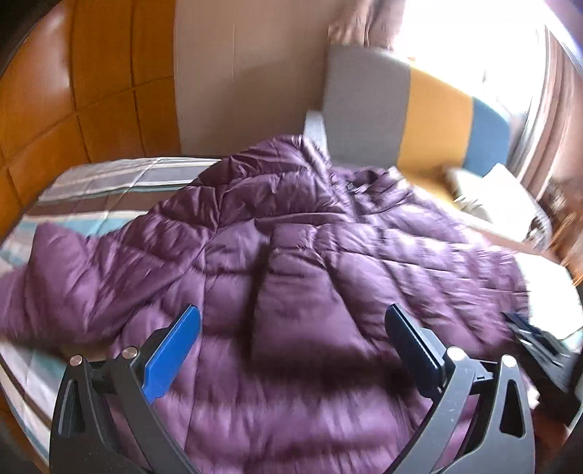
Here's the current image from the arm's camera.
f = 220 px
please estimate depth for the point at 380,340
approximately 5.5 in
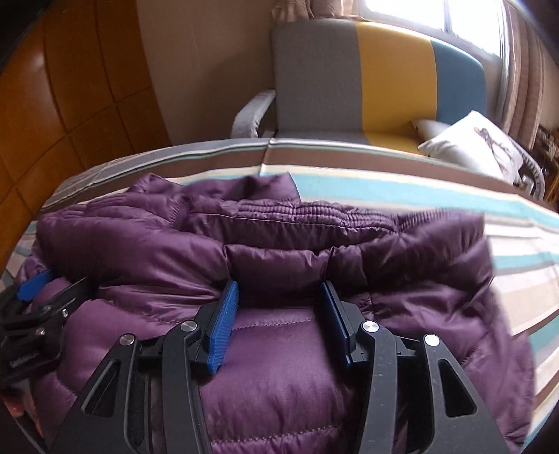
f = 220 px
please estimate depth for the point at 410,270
approximately 3.9 in
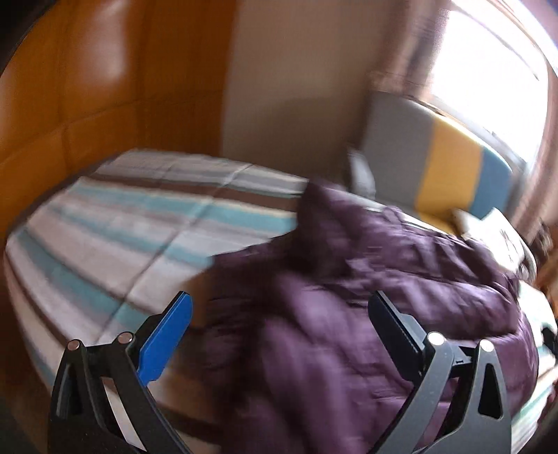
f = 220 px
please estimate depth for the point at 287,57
approximately 40.8 in
